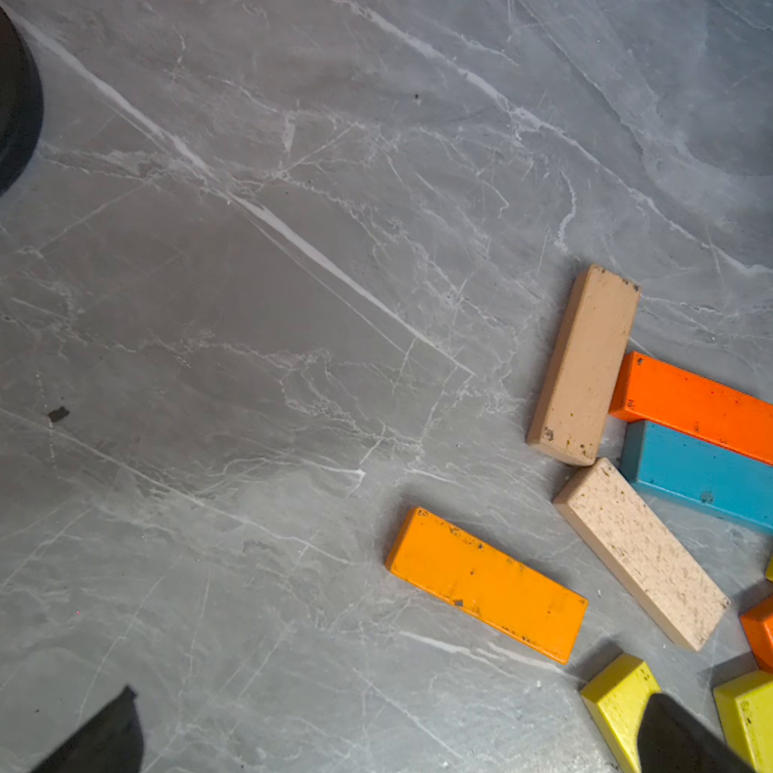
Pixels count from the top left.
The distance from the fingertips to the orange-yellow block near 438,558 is 117mm.
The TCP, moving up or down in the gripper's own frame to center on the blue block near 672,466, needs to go 32mm down.
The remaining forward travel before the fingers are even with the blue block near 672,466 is 145mm.
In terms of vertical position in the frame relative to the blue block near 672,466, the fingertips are further down.
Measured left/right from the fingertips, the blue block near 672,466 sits 130mm right.
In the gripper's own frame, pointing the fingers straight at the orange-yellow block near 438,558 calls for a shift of 18mm right and 50mm down.
